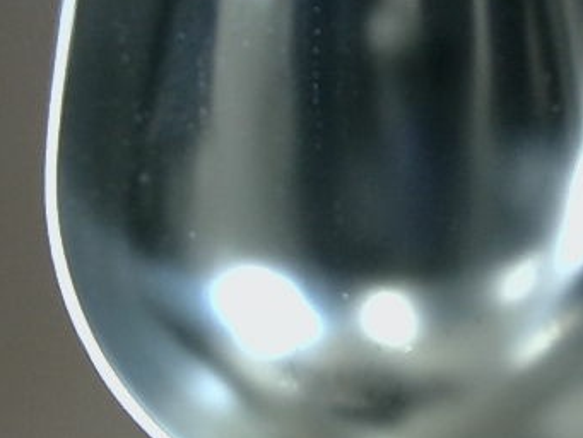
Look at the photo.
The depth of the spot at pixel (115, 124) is 13.2 centimeters.
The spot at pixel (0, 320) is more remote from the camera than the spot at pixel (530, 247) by 10.8 centimeters.
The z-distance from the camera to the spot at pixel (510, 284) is 13.4 centimeters.
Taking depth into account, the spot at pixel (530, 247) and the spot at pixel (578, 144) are 2.0 centimeters apart.
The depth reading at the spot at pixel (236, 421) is 12.3 centimeters.
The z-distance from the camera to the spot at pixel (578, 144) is 13.7 centimeters.
